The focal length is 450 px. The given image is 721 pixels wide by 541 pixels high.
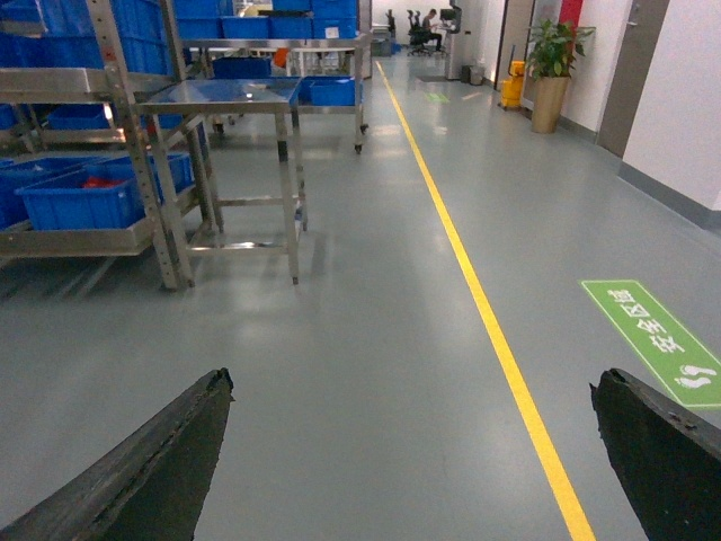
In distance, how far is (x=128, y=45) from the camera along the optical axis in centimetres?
180.3

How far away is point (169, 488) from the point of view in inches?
2.95

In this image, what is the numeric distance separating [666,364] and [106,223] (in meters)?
2.13

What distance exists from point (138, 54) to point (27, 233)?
2.794ft

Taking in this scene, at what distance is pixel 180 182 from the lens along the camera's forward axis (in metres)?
2.38

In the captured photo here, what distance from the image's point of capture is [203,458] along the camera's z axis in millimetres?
86

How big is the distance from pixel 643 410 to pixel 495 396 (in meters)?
1.46

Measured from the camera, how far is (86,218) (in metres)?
1.71

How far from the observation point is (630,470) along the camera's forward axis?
0.292ft

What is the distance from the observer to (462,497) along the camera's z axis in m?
1.16

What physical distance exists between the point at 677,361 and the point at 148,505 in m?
1.95

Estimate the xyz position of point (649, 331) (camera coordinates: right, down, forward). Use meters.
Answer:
(1.107, 0.200, 1.770)

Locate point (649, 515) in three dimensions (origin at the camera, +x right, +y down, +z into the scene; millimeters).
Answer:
(53, 44, 85)

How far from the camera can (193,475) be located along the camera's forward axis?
0.08m

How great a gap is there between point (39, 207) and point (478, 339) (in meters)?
1.71

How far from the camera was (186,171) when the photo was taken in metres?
2.44

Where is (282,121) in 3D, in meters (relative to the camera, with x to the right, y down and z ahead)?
(-0.313, -0.585, 1.650)

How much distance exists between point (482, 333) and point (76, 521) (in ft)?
5.77
